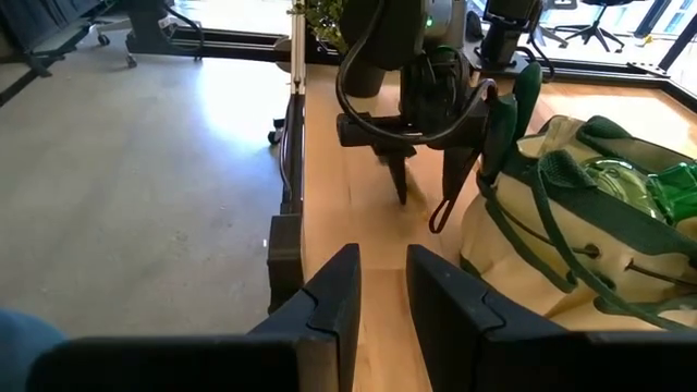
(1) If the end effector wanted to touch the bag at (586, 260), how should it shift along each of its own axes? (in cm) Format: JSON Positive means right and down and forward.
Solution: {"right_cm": 12.7, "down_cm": 5.4, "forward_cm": 8.8}
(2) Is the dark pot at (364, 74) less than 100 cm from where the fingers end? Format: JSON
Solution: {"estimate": true}
